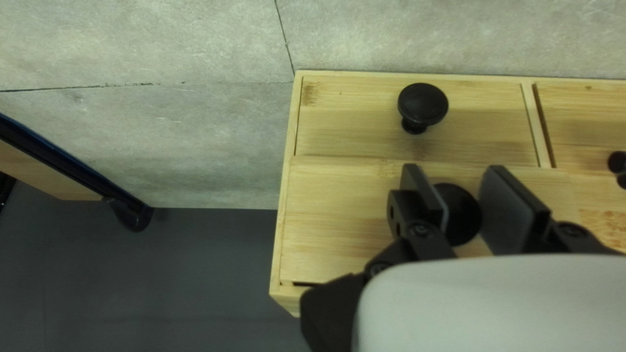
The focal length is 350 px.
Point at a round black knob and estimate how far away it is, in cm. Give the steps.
Location: (460, 213)
Edges: (454, 184), (467, 241)
Size in pixels = sqrt((467 - 454)**2 + (241 - 184)**2) = 58 px
True size ~ 2.8 cm
Depth = focal length * true size / size in pixels = 350 * 2.8 / 58 = 16.9 cm
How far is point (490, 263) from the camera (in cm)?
7.9
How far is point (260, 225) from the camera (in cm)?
60.3
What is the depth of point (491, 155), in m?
0.227
